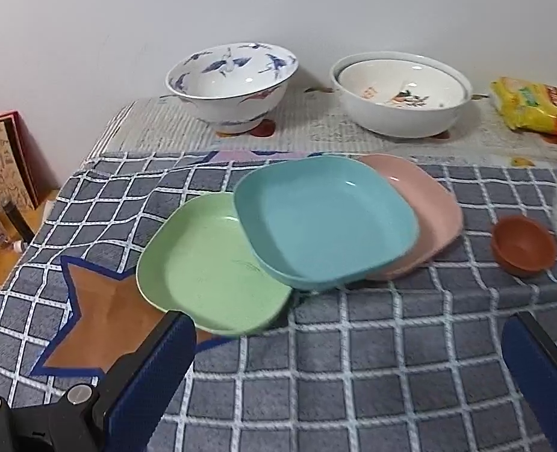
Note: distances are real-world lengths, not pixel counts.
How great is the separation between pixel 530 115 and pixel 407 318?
1.284ft

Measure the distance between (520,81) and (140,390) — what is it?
0.627m

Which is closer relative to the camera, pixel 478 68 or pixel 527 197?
pixel 527 197

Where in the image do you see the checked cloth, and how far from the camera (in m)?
(356, 393), 0.250 m

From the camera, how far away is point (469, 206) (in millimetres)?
367

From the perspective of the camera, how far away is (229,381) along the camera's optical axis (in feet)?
0.871

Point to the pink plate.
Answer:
(420, 207)

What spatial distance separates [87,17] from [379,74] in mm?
506

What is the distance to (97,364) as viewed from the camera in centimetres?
27.5

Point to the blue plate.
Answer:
[323,222]

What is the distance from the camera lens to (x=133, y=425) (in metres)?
0.075

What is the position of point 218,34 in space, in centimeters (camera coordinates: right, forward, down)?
(-10.6, 52.6, -29.7)

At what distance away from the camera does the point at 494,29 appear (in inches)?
18.60

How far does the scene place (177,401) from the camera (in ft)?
0.844

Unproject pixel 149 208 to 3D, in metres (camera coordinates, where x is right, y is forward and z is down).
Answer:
(-0.139, 0.378, -0.017)

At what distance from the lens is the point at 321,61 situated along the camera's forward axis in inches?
21.59

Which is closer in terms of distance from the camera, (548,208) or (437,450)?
(437,450)

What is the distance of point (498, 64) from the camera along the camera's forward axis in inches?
20.19

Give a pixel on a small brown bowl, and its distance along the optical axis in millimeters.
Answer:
(523, 244), 314 millimeters

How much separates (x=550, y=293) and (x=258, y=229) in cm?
26.8

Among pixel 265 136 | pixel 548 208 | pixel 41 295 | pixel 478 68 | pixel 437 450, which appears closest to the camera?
pixel 437 450

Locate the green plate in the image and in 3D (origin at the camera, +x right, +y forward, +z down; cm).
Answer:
(203, 267), at (-7.1, 34.1, 3.9)
